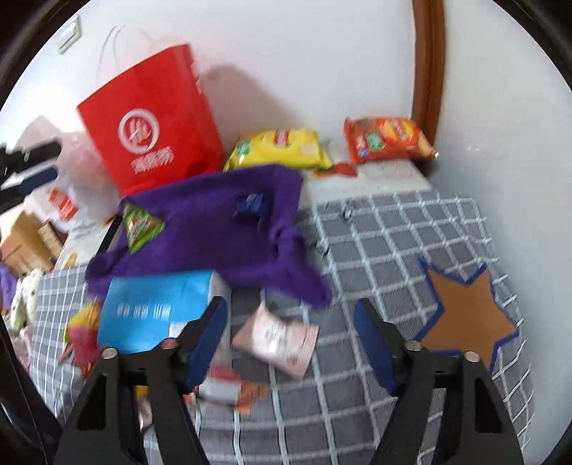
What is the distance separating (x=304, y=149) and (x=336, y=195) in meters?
0.11

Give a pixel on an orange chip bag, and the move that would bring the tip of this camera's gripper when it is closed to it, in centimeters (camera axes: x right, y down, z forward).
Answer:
[385,139], offset (18.6, -24.1, 24.1)

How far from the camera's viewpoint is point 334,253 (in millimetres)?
260

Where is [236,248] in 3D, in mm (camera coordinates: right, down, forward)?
(-70, 7, 281)

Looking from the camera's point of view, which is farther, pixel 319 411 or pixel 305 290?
pixel 305 290

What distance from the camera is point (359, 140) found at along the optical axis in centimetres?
37.7

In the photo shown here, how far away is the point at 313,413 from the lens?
15.6 centimetres

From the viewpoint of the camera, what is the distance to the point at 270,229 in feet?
0.87

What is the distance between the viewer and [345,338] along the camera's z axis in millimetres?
198

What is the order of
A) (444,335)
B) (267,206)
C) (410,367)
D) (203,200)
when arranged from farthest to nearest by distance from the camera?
1. (203,200)
2. (267,206)
3. (444,335)
4. (410,367)

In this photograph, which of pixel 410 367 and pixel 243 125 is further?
pixel 243 125

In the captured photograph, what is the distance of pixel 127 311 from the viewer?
17.5cm

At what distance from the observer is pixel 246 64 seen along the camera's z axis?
0.32 meters

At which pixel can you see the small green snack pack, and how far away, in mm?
(141,227), 304 mm

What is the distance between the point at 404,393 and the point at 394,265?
21.3 centimetres

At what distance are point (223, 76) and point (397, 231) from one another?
0.43 meters

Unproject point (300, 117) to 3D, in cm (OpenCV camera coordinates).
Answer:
(2.2, -27.5, 42.6)

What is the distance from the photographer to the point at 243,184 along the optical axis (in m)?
0.35

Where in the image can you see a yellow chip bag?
(282, 148)

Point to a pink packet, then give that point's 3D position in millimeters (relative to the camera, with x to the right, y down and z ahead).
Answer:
[277,337], at (-12, 88, 193)

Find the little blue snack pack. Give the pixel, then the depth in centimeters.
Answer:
[252, 205], 30.6 centimeters

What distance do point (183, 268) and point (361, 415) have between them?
0.888ft

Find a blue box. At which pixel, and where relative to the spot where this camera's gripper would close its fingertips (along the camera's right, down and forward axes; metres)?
[153,311], offset (-0.132, 0.028, 0.046)
